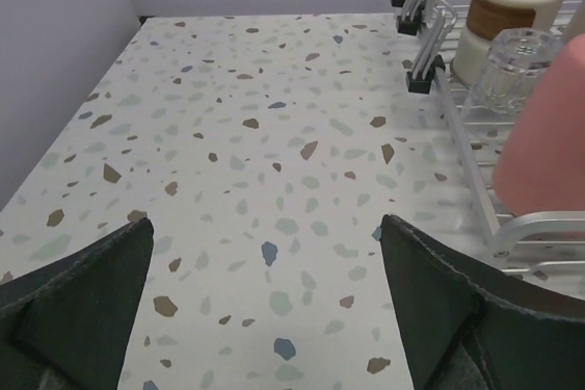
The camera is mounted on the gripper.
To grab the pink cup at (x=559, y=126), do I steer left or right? right
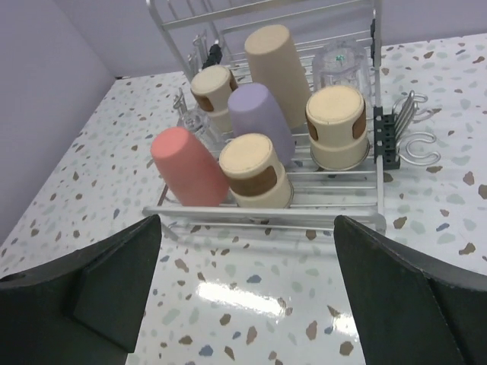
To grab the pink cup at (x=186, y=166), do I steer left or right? left
